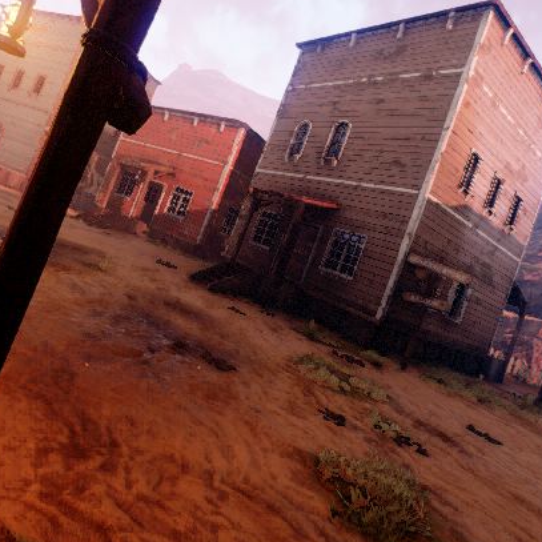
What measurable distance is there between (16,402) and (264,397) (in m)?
3.21

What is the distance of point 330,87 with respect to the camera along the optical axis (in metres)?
16.8

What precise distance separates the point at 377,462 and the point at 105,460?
3333 mm

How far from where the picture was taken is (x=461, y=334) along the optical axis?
16918mm

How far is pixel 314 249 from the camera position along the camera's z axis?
15396mm

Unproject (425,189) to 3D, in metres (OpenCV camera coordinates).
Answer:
(4.51, -2.50, 13.10)

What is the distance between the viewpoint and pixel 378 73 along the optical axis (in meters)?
15.3

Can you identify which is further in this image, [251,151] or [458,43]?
[251,151]

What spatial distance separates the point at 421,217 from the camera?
43.7ft

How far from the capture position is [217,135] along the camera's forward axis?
20254mm

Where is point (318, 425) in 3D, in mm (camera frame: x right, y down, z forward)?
(543, 1840, 5647)

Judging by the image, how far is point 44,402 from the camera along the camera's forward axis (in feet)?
11.2

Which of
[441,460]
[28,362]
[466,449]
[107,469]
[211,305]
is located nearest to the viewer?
[107,469]

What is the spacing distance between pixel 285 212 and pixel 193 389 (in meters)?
12.6

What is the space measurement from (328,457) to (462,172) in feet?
39.9

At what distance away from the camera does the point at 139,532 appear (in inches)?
102

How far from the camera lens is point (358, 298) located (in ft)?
45.6

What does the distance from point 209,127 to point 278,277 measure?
924cm

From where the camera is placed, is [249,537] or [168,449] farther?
[168,449]

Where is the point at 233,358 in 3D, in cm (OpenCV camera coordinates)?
(-63, 135, 700)

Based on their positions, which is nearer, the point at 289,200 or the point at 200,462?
the point at 200,462

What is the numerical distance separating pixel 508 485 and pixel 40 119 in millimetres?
26495

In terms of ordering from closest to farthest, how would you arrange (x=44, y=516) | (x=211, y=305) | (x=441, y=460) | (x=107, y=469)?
(x=44, y=516), (x=107, y=469), (x=441, y=460), (x=211, y=305)
